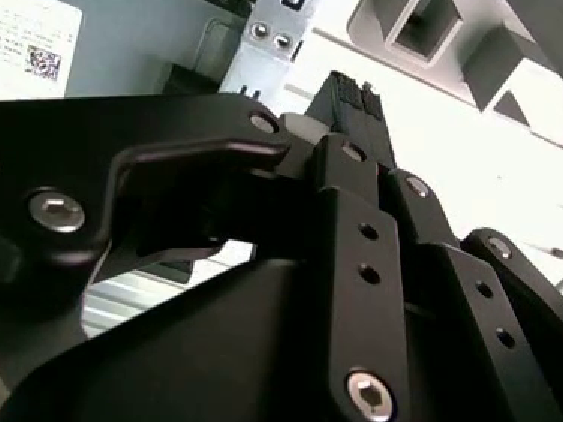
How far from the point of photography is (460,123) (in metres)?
0.380

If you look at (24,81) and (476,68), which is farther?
(476,68)

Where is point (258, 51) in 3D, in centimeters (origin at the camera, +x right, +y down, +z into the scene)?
(-0.6, -4.5, 16.8)

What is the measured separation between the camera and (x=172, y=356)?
70 mm

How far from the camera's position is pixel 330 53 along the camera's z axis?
351mm

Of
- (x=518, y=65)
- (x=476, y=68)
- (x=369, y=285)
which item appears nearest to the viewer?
(x=369, y=285)

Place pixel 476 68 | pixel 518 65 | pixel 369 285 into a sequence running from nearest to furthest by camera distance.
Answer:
1. pixel 369 285
2. pixel 518 65
3. pixel 476 68

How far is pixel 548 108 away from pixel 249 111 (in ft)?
0.991

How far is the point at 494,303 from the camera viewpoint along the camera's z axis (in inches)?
3.94

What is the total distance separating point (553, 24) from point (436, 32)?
62 mm

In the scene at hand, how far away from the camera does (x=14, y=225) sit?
0.234 ft

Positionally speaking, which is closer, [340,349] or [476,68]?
[340,349]

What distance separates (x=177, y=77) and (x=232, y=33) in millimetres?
21

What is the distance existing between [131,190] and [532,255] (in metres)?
0.419

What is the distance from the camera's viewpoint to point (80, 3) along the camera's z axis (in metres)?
0.176

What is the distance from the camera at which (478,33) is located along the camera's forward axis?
0.337 meters

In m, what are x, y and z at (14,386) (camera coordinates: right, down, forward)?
(-0.030, 0.020, 0.068)

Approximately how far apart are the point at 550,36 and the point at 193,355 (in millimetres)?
246

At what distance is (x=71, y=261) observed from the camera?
0.073 meters

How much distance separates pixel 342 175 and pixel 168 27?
90 mm

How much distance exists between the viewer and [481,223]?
1.424 feet

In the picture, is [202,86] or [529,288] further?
[202,86]

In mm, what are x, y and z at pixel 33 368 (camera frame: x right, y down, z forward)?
(-29, 19, 71)
